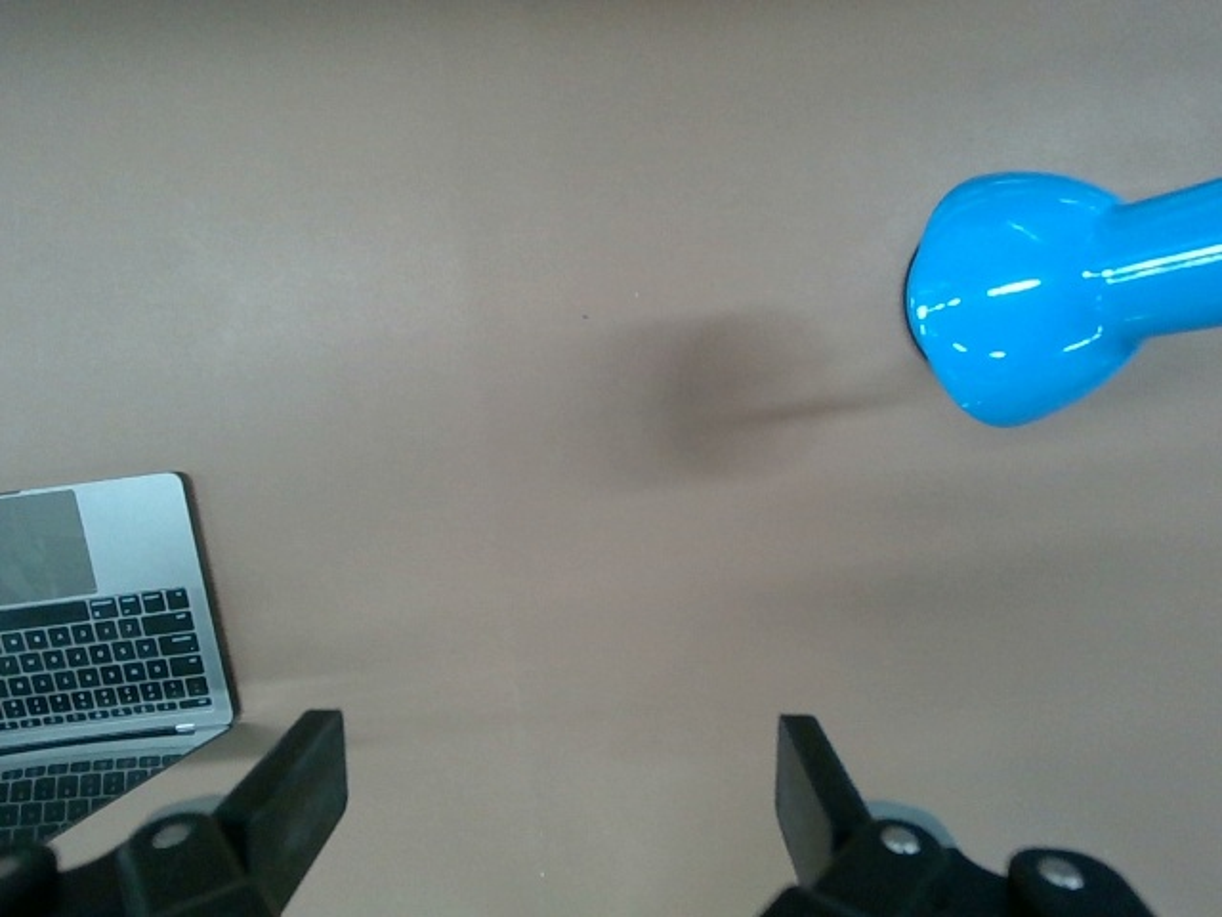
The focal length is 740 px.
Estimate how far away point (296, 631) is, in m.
0.59
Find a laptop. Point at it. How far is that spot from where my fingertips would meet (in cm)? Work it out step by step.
Where the fingertips would meet: at (567, 730), depth ≈ 16.4 cm
Laptop: at (117, 679), depth ≈ 59.2 cm
Forward = object depth − fingertip depth = 59.2 − 16.4 = 42.8 cm
Right of the fingertips ≈ -39.3 cm
Down from the fingertips ≈ 11.7 cm
Total distance = √(forward² + right² + down²) = √(42.8² + (-39.3)² + 11.7²) = 59.3 cm
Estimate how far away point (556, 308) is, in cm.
55.7
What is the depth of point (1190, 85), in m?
0.53
